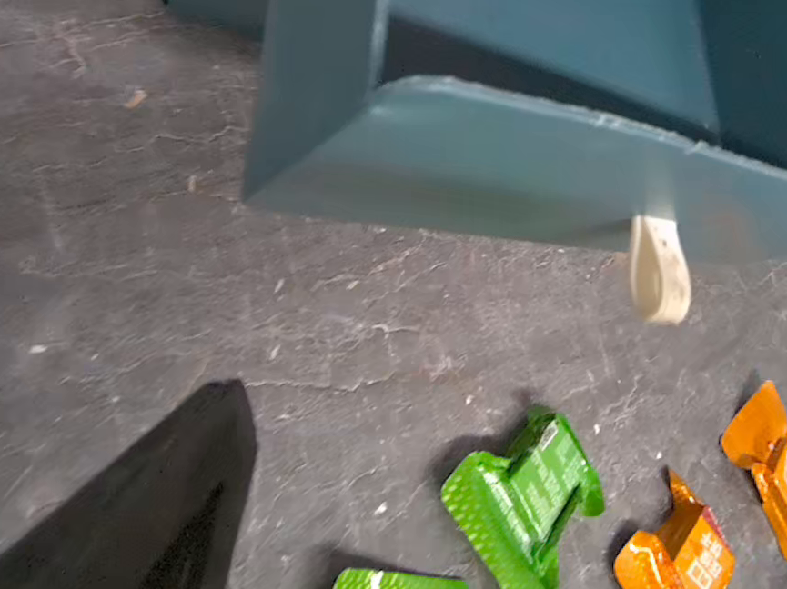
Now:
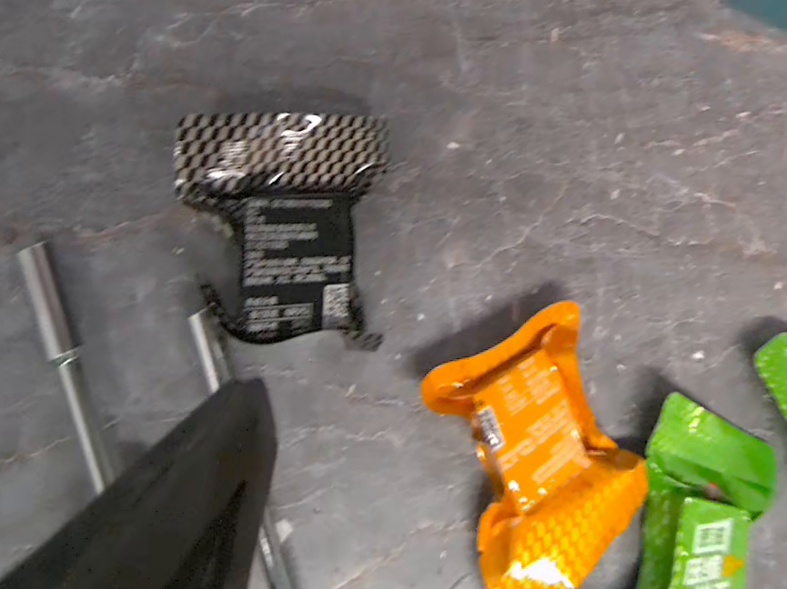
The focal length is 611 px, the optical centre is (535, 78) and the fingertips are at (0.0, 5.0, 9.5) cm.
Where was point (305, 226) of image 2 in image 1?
out of view
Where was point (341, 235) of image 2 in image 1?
out of view
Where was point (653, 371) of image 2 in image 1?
[327, 547]
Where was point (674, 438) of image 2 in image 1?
out of view
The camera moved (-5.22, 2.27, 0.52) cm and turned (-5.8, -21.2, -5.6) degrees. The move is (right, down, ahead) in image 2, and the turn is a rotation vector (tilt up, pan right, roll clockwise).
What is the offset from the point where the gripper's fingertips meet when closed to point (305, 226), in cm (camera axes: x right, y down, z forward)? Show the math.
In image 1: out of view, so can't triangulate
Depth by eye: about 20.6 cm
Right of the camera: about -7.8 cm
Down from the camera: about 4.7 cm
Offset = (right, down, depth) - fingertips = (-7.8, 4.7, 20.6) - (0.0, 5.0, 9.5) = (-7.8, -0.3, 11.1) cm
Between the fingers? no
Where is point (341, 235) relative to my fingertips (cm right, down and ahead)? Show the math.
In image 1: out of view, so can't triangulate
Depth by eye: about 21.0 cm
Right of the camera: about -6.7 cm
Down from the camera: about 5.1 cm
Offset = (right, down, depth) - fingertips = (-6.7, 5.1, 21.0) - (0.0, 5.0, 9.5) = (-6.7, 0.1, 11.5) cm
Between the fingers? no
